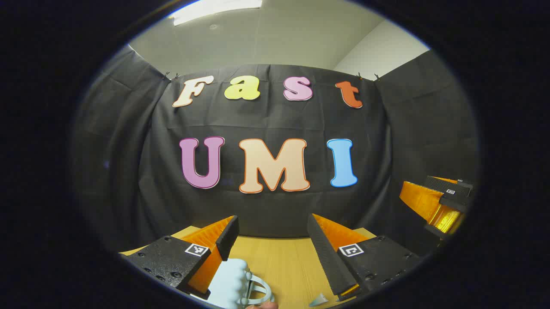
distance from the spot at (334,179) to the spot at (287,161)?
(A) 26.7cm (B) 52.6cm (C) 103.7cm (D) 204.3cm
A
Is the spot at (287,161) more than 140cm from where the picture was taken?
(A) Yes (B) No
B
the depth at the spot at (163,193)?
(A) 102.9cm (B) 64.7cm
B
Between the spot at (224,153) and the spot at (163,193), how far is it?
(A) 117.1cm (B) 26.5cm (C) 55.7cm
C
